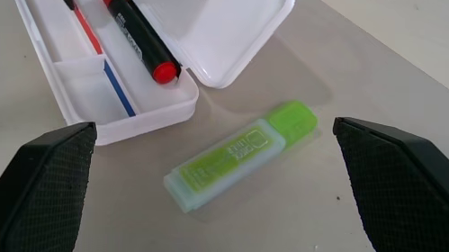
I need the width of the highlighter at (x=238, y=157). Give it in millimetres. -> Somewhere near 24 mm.
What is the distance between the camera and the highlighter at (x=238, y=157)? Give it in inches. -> 8.3 in or so.
